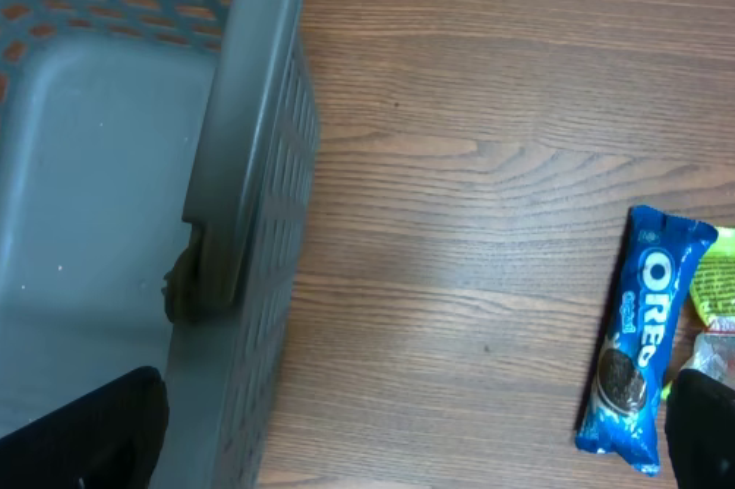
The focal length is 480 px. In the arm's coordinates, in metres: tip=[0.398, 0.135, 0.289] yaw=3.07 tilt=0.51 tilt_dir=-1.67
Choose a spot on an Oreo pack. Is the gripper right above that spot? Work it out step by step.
Oreo pack: at (669, 239)
Going straight down, the gripper lands at: (402, 286)
Offset right in the picture ~ 0.206 m
Offset up in the picture ~ 0.041 m
Picture right, in the arm's axes = (cos(yaw), sin(yaw)) = (cos(3.07), sin(3.07)) = (-0.997, 0.072)
Picture up, in the arm's axes = (-sin(yaw), cos(yaw)) = (-0.072, -0.997)
Move = offset right * picture right + offset up * picture up = 0.206 * (-0.997, 0.072) + 0.041 * (-0.072, -0.997) = (-0.208, -0.026) m
Goal = tip + move = (0.398, 0.135) + (-0.208, -0.026) = (0.190, 0.109) m
Distance to move = sqrt((-0.208)**2 + (-0.026)**2) = 0.210 m
Lined up (within 0.02 m)? 0.210 >= 0.02, so no
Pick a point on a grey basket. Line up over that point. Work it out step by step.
Grey basket: at (126, 101)
Going straight down, the gripper lands at: (402, 286)
Offset right in the picture ~ -0.226 m
Offset up in the picture ~ 0.147 m
Picture right, in the arm's axes = (cos(yaw), sin(yaw)) = (cos(3.07), sin(3.07)) = (-0.997, 0.072)
Picture up, in the arm's axes = (-sin(yaw), cos(yaw)) = (-0.072, -0.997)
Move = offset right * picture right + offset up * picture up = -0.226 * (-0.997, 0.072) + 0.147 * (-0.072, -0.997) = (0.215, -0.163) m
Goal = tip + move = (0.398, 0.135) + (0.215, -0.163) = (0.613, -0.028) m
Distance to move = sqrt(0.215**2 + (-0.163)**2) = 0.270 m
Lined up before the move (within 0.02 m)? 0.270 >= 0.02, so no
